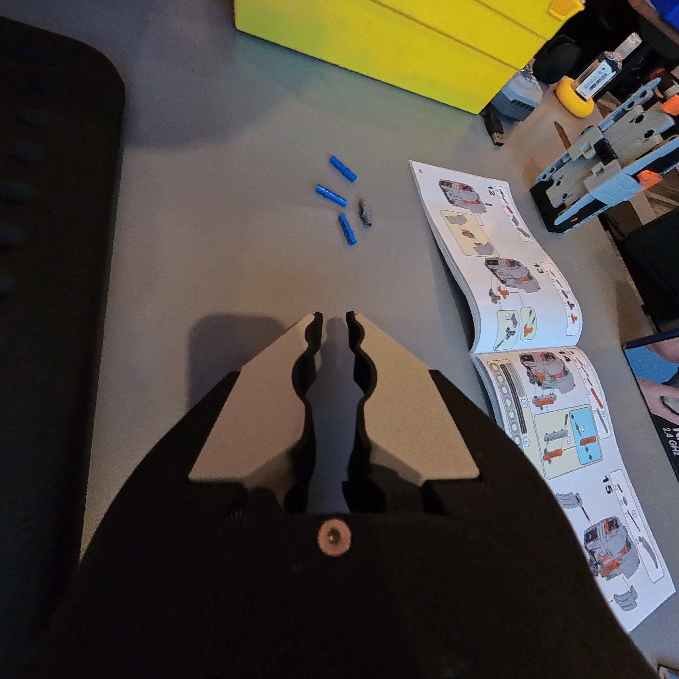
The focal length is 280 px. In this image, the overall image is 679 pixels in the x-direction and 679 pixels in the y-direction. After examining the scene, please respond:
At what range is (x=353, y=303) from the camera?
0.185 meters

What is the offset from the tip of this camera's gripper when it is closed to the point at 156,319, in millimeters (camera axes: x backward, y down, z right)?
(14, 3, -88)

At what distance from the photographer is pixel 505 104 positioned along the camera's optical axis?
1.081ft

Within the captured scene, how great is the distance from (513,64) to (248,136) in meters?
0.278

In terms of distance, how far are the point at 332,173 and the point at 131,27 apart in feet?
0.524

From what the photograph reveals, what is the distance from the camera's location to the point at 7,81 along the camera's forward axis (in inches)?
5.09

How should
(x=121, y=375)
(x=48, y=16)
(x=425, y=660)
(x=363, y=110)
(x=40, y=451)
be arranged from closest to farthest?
(x=425, y=660)
(x=40, y=451)
(x=121, y=375)
(x=48, y=16)
(x=363, y=110)

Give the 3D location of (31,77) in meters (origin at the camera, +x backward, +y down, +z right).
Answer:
(-0.134, -0.123, -0.145)

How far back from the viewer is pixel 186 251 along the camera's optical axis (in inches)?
6.13

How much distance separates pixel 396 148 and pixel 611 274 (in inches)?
11.29

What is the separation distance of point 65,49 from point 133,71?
0.137 ft

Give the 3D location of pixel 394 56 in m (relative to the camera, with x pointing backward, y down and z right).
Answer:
(-0.258, -0.257, 0.050)

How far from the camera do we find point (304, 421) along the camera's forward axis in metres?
0.077

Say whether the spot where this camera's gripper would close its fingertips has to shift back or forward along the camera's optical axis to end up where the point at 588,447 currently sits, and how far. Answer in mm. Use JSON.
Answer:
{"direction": "forward", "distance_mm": 60}

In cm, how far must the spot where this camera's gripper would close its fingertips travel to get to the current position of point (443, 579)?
12.1

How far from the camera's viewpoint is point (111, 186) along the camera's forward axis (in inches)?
5.65

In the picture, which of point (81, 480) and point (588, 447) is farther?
point (588, 447)

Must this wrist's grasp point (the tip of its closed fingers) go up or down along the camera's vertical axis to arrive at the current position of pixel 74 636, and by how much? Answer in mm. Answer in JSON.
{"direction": "down", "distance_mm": 58}

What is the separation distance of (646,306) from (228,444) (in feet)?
1.554

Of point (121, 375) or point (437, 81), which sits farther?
point (437, 81)

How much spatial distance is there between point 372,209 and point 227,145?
0.108 m

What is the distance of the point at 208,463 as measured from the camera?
2.62 inches

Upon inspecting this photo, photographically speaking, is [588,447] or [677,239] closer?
[588,447]

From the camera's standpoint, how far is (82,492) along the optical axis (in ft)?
0.353

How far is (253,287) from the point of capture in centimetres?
16.3

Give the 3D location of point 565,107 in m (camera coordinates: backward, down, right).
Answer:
(-0.442, -0.360, 0.351)

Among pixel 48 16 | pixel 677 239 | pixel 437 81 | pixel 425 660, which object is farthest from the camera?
pixel 677 239
